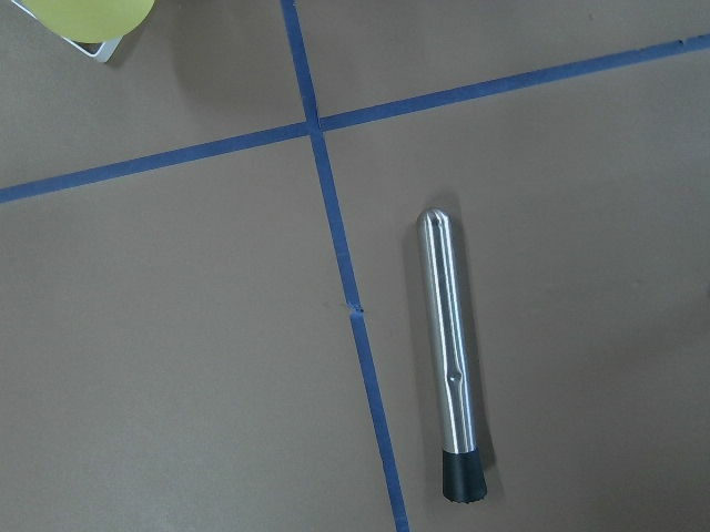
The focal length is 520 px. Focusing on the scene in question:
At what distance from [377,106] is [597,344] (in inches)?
9.34

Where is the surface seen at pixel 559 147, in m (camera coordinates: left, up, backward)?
(-0.146, 0.087, -0.369)

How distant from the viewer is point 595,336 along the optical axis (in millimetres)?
382

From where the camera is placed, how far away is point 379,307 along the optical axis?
1.245 feet

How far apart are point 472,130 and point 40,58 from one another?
0.309 m

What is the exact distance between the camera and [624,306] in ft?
1.248

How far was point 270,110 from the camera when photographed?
36.6cm

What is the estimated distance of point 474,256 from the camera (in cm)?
37.6

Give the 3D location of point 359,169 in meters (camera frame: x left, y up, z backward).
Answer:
(-0.003, 0.072, -0.370)

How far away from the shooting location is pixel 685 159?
37.0 cm

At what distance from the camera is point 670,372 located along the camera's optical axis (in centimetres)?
38.5

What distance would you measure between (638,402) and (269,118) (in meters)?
0.345

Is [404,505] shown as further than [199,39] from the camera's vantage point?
Yes

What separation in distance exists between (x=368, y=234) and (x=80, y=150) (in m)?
0.214

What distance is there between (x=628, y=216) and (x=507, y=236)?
89mm

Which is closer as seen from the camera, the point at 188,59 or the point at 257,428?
the point at 188,59

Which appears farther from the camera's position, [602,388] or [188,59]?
[602,388]

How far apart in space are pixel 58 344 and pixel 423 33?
347 mm

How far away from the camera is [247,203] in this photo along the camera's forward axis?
37.2 centimetres

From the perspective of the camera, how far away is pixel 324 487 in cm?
39.3

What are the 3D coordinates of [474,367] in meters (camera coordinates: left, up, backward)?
(-0.088, -0.073, -0.385)
